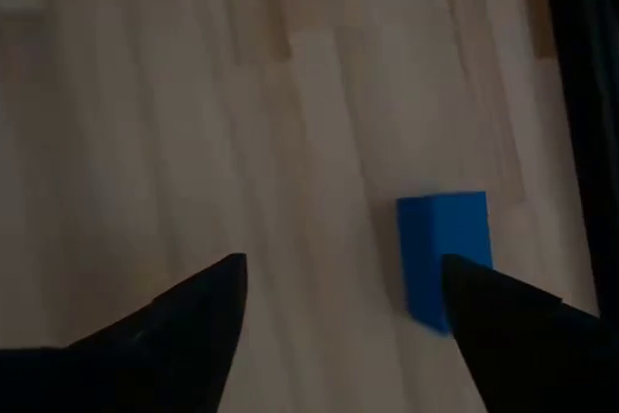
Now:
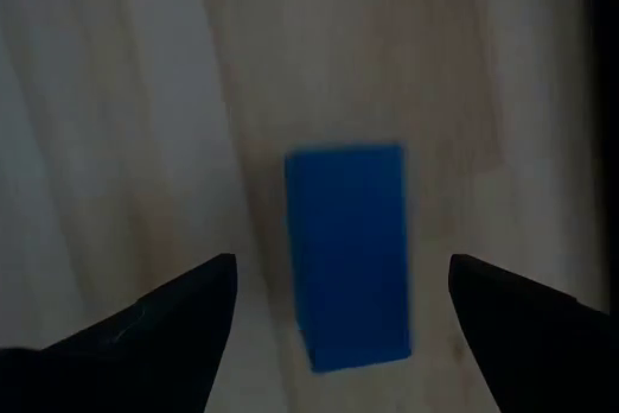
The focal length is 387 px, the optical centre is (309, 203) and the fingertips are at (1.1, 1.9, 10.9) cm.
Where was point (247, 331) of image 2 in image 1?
[369, 318]
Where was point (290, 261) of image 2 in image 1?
[400, 270]
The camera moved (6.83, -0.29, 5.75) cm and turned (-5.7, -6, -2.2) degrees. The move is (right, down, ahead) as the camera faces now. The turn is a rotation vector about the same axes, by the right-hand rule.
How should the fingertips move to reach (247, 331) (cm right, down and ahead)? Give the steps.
In image 1: (369, 318)
Lens distortion: small
With the camera's turn undone = (369, 318) rotated by (5.7, 6, 2.2) degrees = (406, 282)
Parallax in x = 406 - 247 = 159 px
Pixels from centre = 406 - 309 = 97 px
Depth = (focal length × move right - pixels from centre × move ahead) / parallax = (387 × 6.83 - 97 × 5.75) / 159 = (2643.21 - 557.75) / 159 = 2085.46 / 159 = 13.1 cm
Right of the camera = (x - centre x) × depth / focal length = (247 - 309) × 13.1 / 387 = -2.1 cm
Down from the camera = (y - centre y) × depth / focal length = (331 - 203) × 13.1 / 387 = 4.3 cm
Offset = (right, down, depth) - fingertips = (-2.1, 4.3, 13.1) - (1.1, 1.9, 10.9) = (-3.2, 2.4, 2.2) cm
If I closed now, would that point be between the fingertips? no
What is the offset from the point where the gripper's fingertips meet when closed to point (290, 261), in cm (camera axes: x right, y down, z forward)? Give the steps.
In image 1: (400, 270)
Lens distortion: small
With the camera's turn undone = (400, 270) rotated by (5.7, 6, 2.2) degrees = (441, 237)
Parallax in x = 441 - 290 = 151 px
Pixels from centre = 441 - 309 = 132 px
Depth = (focal length × move right - pixels from centre × move ahead) / parallax = (387 × 6.83 - 132 × 5.75) / 151 = (2643.21 - 759) / 151 = 1884.21 / 151 = 12.5 cm
Right of the camera = (x - centre x) × depth / focal length = (290 - 309) × 12.5 / 387 = -0.6 cm
Down from the camera = (y - centre y) × depth / focal length = (261 - 203) × 12.5 / 387 = 1.9 cm
Offset = (right, down, depth) - fingertips = (-0.6, 1.9, 12.5) - (1.1, 1.9, 10.9) = (-1.7, 0.0, 1.6) cm
If I closed now, would that point be between the fingertips? maybe
